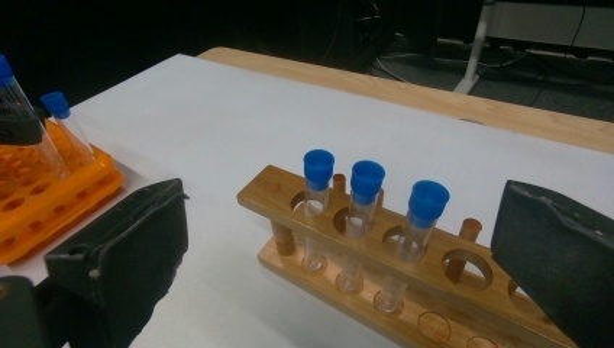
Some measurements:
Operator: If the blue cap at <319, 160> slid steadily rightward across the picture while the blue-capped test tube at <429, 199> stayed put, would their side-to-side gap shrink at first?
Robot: yes
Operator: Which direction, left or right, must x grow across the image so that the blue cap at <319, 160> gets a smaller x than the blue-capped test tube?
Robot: right
